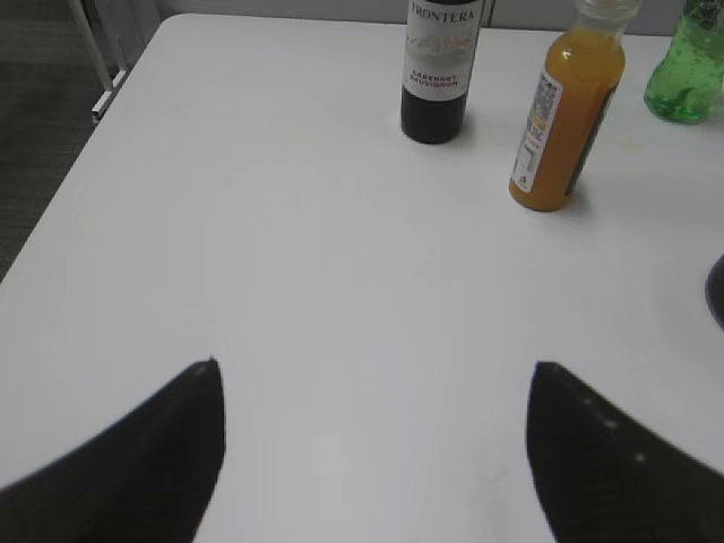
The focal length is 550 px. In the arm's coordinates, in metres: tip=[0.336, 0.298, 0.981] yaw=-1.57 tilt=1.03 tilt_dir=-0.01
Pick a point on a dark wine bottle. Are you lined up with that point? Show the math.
Dark wine bottle: pixel (445, 67)
Going straight down, the gripper lands: below the image
Offset right in the image ≈ 0.065 m
Offset up in the image ≈ 0.373 m
Image right, in the arm's axes = (cos(yaw), sin(yaw)) = (cos(-1.57), sin(-1.57)) = (0.001, -1.000)
Image up, in the arm's axes = (-sin(yaw), cos(yaw)) = (1.000, 0.001)
Move = offset right × image right + offset up × image up = 0.065 × (0.001, -1.000) + 0.373 × (1.000, 0.001) = (0.373, -0.065) m
Target = tip + move = (0.336, 0.298) + (0.373, -0.065) = (0.709, 0.233) m
Distance to move = √(0.373² + (-0.065)²) = 0.379 m
Lined up (within 0.02 m)? 0.379 ≥ 0.02, so no
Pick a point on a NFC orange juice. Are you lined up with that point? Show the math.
NFC orange juice: pixel (566, 112)
Going straight down, the gripper lands: below the image
Offset right in the image ≈ 0.142 m
Offset up in the image ≈ 0.283 m
Image right, in the arm's axes = (cos(yaw), sin(yaw)) = (cos(-1.57), sin(-1.57)) = (0.001, -1.000)
Image up, in the arm's axes = (-sin(yaw), cos(yaw)) = (1.000, 0.001)
Move = offset right × image right + offset up × image up = 0.142 × (0.001, -1.000) + 0.283 × (1.000, 0.001) = (0.283, -0.142) m
Target = tip + move = (0.336, 0.298) + (0.283, -0.142) = (0.619, 0.156) m
Distance to move = √(0.283² + (-0.142)²) = 0.317 m
Lined up (within 0.02 m)? 0.317 ≥ 0.02, so no
